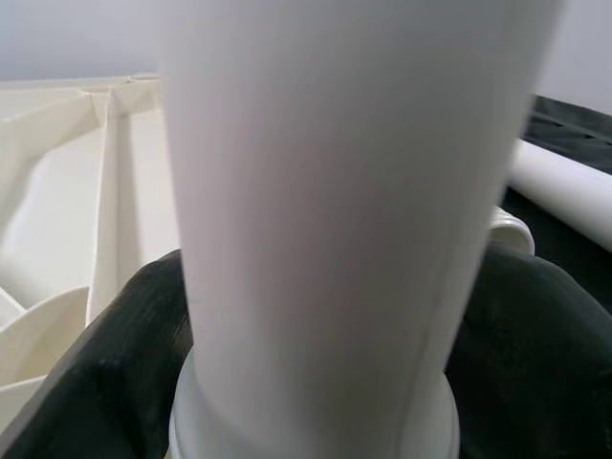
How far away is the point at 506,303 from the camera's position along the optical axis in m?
0.063

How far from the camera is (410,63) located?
0.175 feet

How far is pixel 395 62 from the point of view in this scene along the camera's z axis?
0.052 meters

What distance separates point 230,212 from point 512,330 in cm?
4.8

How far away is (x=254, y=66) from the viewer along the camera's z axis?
5.3 cm

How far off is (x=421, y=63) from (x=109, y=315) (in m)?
0.062

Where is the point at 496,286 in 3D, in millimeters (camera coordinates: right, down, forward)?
(32, 10, 65)

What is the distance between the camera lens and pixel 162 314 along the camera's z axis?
62 mm

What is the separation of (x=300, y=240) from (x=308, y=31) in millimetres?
28

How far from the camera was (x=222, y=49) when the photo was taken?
52mm

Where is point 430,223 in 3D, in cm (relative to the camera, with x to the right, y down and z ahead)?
(1.9, 0.0, 6.0)

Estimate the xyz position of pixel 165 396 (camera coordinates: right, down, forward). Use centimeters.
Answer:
(-2.2, 2.7, 6.0)

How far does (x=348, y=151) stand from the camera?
5.2 centimetres

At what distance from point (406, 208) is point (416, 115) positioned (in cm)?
1.3

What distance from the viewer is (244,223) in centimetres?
5.7

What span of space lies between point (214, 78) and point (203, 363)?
0.144ft

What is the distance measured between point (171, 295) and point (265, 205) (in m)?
0.024

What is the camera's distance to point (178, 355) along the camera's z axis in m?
0.063
